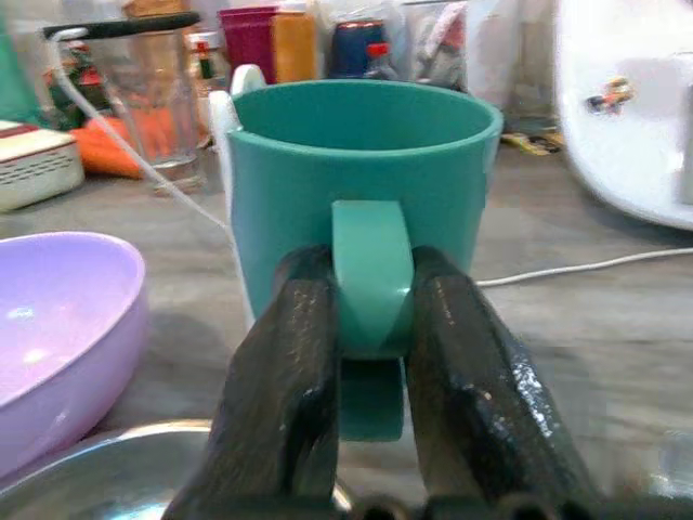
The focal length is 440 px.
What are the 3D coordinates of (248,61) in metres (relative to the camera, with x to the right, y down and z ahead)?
(-0.127, -0.252, 0.577)

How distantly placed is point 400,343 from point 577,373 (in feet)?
0.56

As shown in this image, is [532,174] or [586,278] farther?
[532,174]

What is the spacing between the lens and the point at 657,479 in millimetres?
159

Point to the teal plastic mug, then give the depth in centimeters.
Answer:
(364,206), 9.4 centimeters

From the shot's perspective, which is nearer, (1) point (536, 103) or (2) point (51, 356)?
(2) point (51, 356)

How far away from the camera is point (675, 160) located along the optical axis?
0.29 m

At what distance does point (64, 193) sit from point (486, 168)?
0.51 m

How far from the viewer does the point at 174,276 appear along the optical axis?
1.025 ft

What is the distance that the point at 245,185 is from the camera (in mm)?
109

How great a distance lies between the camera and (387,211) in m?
0.09

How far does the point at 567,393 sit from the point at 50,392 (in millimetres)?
210

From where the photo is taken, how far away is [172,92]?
41.2 cm

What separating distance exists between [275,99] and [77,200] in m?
0.40

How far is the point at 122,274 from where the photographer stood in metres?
0.22

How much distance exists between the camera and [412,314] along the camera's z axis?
76mm

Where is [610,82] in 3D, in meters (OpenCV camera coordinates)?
(0.189, -0.122, 0.314)

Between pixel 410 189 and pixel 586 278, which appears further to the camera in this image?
pixel 586 278
